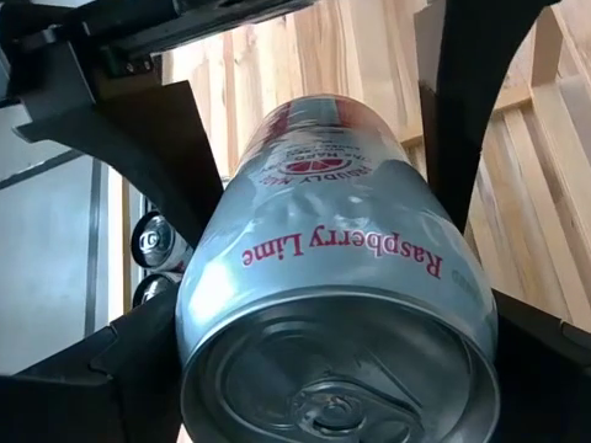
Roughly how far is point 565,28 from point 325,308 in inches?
10.11

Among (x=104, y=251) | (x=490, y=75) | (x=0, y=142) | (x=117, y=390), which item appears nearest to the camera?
(x=117, y=390)

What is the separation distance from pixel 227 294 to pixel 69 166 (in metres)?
2.538

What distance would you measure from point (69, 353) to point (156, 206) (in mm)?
65

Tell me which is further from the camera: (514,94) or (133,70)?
(514,94)

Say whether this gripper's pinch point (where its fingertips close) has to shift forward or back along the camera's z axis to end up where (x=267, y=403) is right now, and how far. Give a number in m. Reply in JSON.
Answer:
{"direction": "back", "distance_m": 0.033}

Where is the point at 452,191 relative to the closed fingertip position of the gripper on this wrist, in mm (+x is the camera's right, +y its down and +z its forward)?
(36, -28, 2)

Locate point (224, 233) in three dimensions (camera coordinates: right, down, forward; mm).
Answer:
(-14, 2, 81)

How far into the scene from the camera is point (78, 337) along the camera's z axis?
73.59 inches

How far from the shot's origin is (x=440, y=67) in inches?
3.67

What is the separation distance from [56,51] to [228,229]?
0.214 ft

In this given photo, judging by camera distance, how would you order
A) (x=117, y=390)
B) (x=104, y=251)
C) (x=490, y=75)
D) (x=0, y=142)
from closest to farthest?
(x=117, y=390)
(x=490, y=75)
(x=104, y=251)
(x=0, y=142)

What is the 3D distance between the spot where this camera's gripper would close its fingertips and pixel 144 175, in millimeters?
62

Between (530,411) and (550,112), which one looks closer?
(530,411)

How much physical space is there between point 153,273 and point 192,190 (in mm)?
245

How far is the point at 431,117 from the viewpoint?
10.5 centimetres

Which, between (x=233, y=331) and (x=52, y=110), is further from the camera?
(x=52, y=110)

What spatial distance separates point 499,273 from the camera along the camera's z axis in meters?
0.366

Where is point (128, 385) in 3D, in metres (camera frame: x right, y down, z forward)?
(-0.027, 0.027, 0.064)

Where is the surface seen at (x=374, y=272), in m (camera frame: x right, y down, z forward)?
(0.013, 0.008, 0.065)

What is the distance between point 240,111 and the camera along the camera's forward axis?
553 millimetres

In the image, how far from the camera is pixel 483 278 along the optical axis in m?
0.077

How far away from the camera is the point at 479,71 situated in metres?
0.093

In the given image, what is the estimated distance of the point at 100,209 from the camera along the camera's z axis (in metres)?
2.022

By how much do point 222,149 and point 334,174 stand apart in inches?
19.27

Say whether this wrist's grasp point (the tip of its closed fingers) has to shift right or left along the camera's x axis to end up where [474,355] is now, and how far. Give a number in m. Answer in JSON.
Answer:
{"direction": "right", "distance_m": 0.023}

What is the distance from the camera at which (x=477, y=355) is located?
0.069 metres
